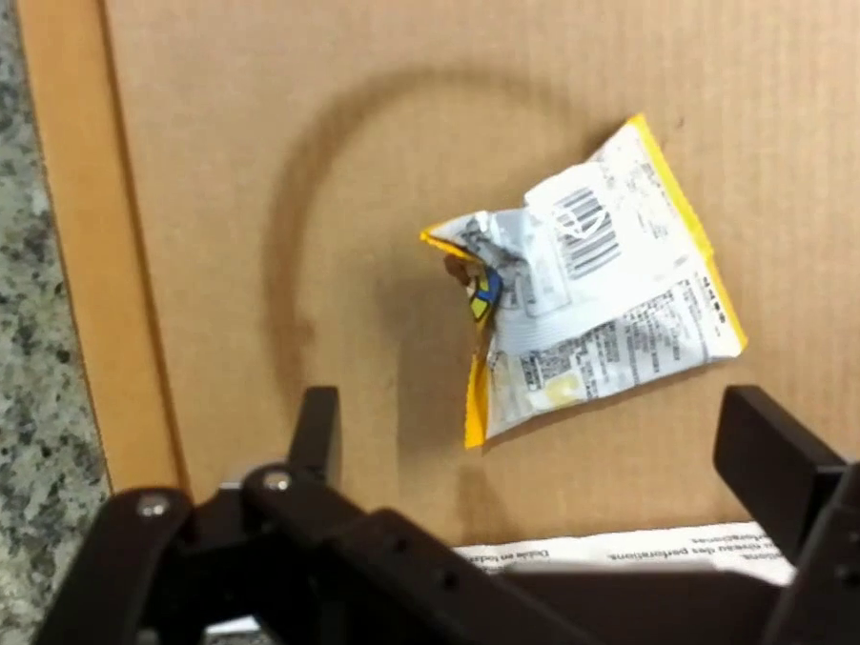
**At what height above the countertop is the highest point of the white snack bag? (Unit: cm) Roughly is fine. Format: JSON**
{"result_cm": 4}

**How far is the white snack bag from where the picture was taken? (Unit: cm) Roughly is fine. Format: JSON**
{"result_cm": 22}

